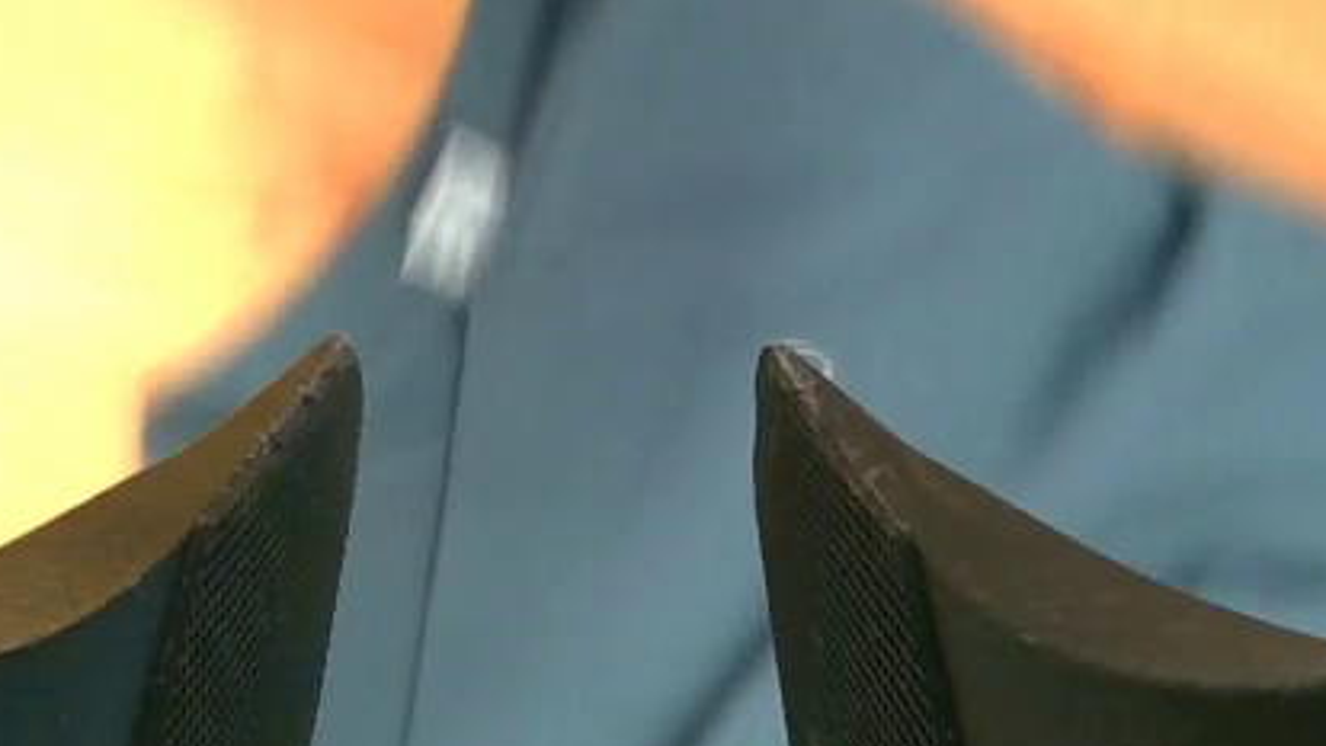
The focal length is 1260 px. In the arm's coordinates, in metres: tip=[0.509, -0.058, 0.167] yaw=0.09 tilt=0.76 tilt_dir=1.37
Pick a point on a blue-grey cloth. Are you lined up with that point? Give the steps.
Blue-grey cloth: at (767, 145)
Going straight down, the gripper lands at: (389, 211)
Error right in the picture ≈ 0.095 m
Error up in the picture ≈ 0.014 m
Picture right, in the arm's axes = (cos(yaw), sin(yaw)) = (cos(0.09), sin(0.09)) = (0.996, 0.090)
Picture up, in the arm's axes = (-sin(yaw), cos(yaw)) = (-0.090, 0.996)
Move = error right × picture right + error up × picture up = 0.095 × (0.996, 0.090) + 0.014 × (-0.090, 0.996) = (0.093, 0.022) m
New position = tip + move = (0.509, -0.058) + (0.093, 0.022) = (0.602, -0.036) m
Length of the move = √(0.093² + 0.022²) = 0.096 m
Lined up (within 0.02 m)? 0.096 ≥ 0.02, so no
